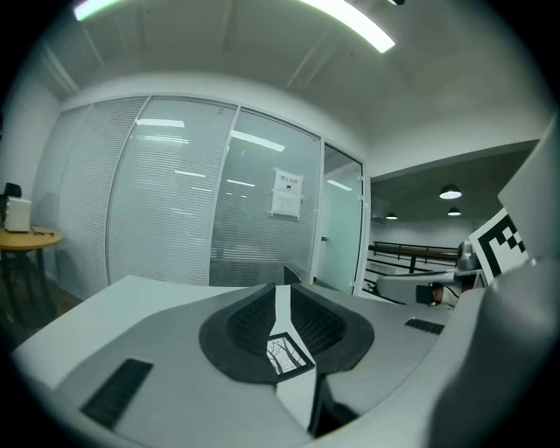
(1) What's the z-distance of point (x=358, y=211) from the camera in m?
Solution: 2.12
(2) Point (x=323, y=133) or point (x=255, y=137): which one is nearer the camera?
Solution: point (x=255, y=137)
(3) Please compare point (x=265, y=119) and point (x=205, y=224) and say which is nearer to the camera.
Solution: point (x=205, y=224)
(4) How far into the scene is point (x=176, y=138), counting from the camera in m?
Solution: 1.01
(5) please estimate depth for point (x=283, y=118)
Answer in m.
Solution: 1.43
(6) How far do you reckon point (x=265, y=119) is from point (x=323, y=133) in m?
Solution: 0.89
